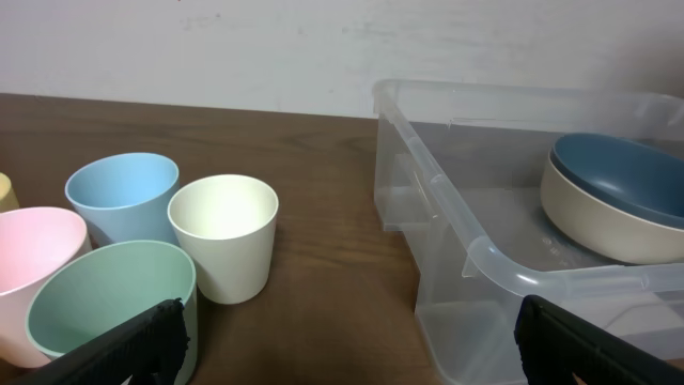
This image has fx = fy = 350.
Which of the pink cup at pixel <44, 231> or the green cup at pixel <136, 273> is nearest the gripper's fingertips?
The green cup is the closer one.

Am I to the right of the blue cup at pixel <120, 190>, meaning I should slide left? (yes/no)
yes

If the hand keeps moving straight where it points, how far until the fingertips are level with the blue cup at pixel <120, 190>? A rough figure will do.
19 centimetres from the fingertips.

